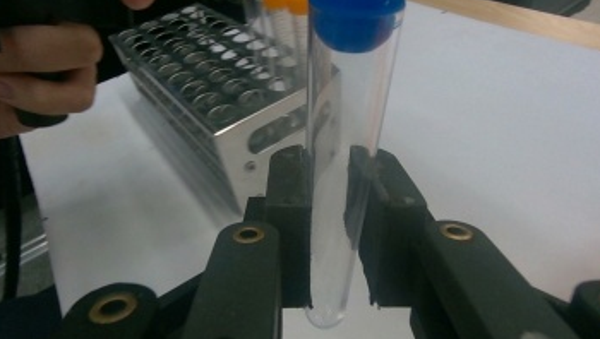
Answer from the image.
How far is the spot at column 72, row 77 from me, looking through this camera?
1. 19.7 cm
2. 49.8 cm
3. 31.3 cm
1
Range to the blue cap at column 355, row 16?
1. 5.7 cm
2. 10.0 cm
1
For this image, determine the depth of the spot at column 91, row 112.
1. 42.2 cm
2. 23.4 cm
1
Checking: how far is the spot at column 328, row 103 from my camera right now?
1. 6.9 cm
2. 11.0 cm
1
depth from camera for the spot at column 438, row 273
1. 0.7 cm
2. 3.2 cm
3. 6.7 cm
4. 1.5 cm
3
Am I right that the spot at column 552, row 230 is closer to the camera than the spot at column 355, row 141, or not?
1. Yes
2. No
2
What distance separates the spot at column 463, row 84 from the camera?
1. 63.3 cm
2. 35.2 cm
2
